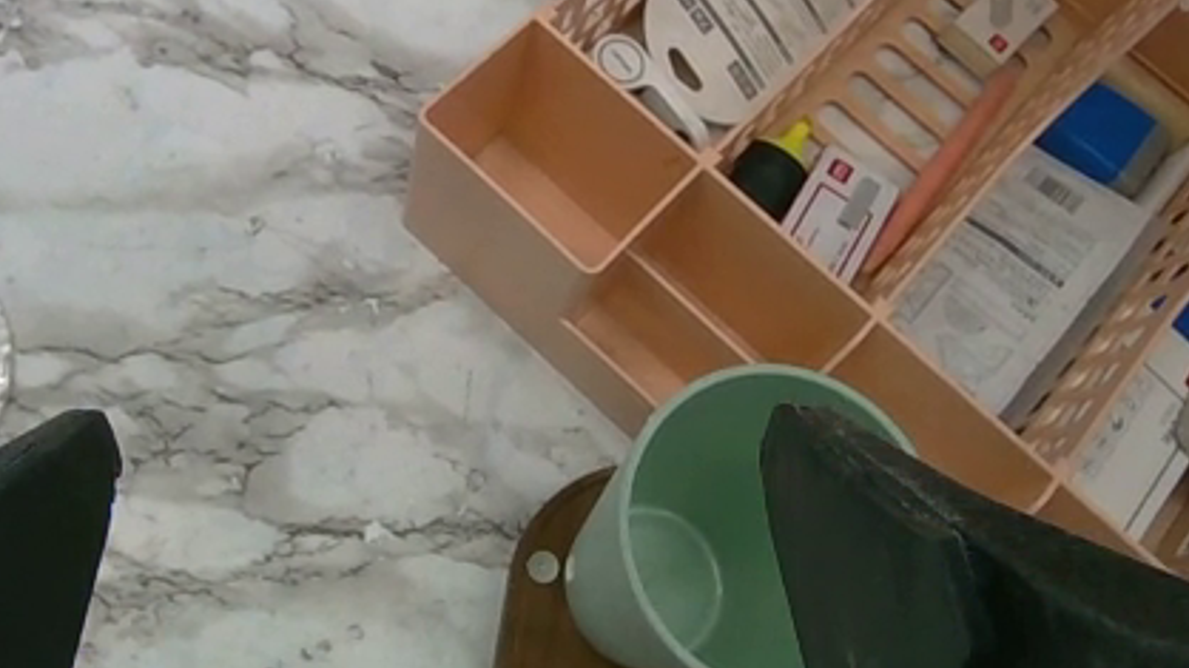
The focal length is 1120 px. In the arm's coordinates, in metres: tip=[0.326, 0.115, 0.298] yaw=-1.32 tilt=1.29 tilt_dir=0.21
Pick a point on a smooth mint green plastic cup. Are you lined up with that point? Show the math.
Smooth mint green plastic cup: at (675, 569)
Going straight down, the gripper lands at: (354, 648)
Error right in the image ≈ 0.113 m
Error up in the image ≈ 0.025 m
Image right, in the arm's axes = (cos(yaw), sin(yaw)) = (cos(-1.32), sin(-1.32)) = (0.248, -0.969)
Image up, in the arm's axes = (-sin(yaw), cos(yaw)) = (0.969, 0.248)
Move = error right × image right + error up × image up = 0.113 × (0.248, -0.969) + 0.025 × (0.969, 0.248) = (0.052, -0.103) m
Target = tip + move = (0.326, 0.115) + (0.052, -0.103) = (0.378, 0.012) m
Length of the move = √(0.052² + (-0.103)²) = 0.115 m
Lined up (within 0.02 m)? 0.115 ≥ 0.02, so no
